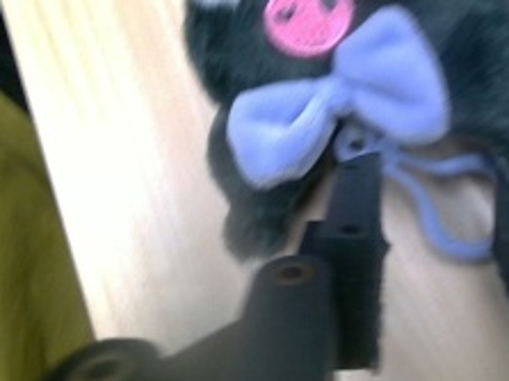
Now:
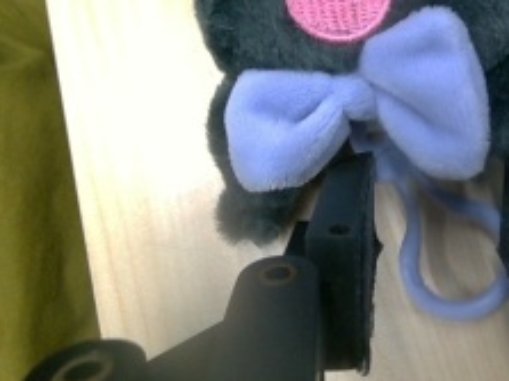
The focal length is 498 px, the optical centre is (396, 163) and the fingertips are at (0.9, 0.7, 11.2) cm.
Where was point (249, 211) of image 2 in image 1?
[254, 224]
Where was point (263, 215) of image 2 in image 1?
[268, 226]
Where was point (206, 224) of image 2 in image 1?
[209, 251]
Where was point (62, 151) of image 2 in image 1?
[38, 231]
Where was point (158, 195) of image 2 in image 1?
[158, 235]
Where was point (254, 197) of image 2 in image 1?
[258, 206]
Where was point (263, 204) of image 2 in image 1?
[266, 214]
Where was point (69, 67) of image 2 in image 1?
[52, 134]
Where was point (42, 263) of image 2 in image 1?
[23, 350]
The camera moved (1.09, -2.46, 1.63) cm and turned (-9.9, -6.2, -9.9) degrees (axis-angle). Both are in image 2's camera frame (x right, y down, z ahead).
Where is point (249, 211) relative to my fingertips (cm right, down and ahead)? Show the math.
In image 1: (254, 224)
Lens distortion: small
Without the rotation = (254, 224) rotated by (9.9, 6.2, 9.9) degrees = (310, 117)
Shift in y = 117 - 211 = -94 px
Pixels from centre = 117 - 163 = -46 px
Depth = (focal length * move down - pixels from centre * move ahead) / shift = (498 * (-2.46) - (-46) * 1.63) / (-94) = (-1225.08 - (-74.98)) / (-94) = -1150.1 / (-94) = 12.2 cm
Right of the camera = (x - centre x) * depth / focal length = (249 - 396) * 12.2 / 498 = -3.6 cm
Down from the camera = (y - centre y) * depth / focal length = (211 - 163) * 12.2 / 498 = 1.2 cm
From the fingertips = (right, down, depth) - fingertips = (-3.6, 1.2, 12.2) - (0.9, 0.7, 11.2) = (-4.5, 0.5, 1.0) cm
Between the fingers? maybe
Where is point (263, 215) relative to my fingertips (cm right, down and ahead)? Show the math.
In image 1: (268, 226)
Lens distortion: small
Without the rotation = (268, 226) rotated by (9.9, 6.2, 9.9) degrees = (323, 122)
Shift in y = 122 - 215 = -93 px
Pixels from centre = 122 - 163 = -41 px
Depth = (focal length * move down - pixels from centre * move ahead) / shift = (498 * (-2.46) - (-41) * 1.63) / (-93) = (-1225.08 - (-66.83)) / (-93) = -1158.25 / (-93) = 12.5 cm
Right of the camera = (x - centre x) * depth / focal length = (263 - 396) * 12.5 / 498 = -3.3 cm
Down from the camera = (y - centre y) * depth / focal length = (215 - 163) * 12.5 / 498 = 1.3 cm
From the fingertips = (right, down, depth) - fingertips = (-3.3, 1.3, 12.5) - (0.9, 0.7, 11.2) = (-4.2, 0.6, 1.3) cm
Between the fingers? maybe
